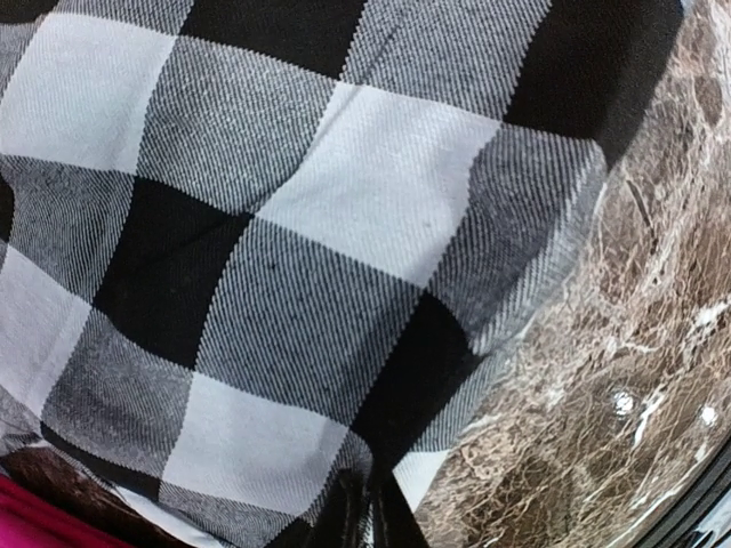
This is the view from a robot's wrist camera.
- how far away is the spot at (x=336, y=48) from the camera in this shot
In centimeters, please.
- Somewhere near 7.6 centimeters.
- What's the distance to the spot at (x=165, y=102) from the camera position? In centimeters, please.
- Its depth is about 7.5 centimeters.
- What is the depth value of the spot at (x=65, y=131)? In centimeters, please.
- 7.1 centimeters.
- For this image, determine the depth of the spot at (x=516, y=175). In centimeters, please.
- I'd estimate 6.2 centimeters.
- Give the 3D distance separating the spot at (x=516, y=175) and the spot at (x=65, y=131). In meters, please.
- The distance is about 0.099 meters.
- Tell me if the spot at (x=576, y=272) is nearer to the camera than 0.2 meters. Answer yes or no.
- yes
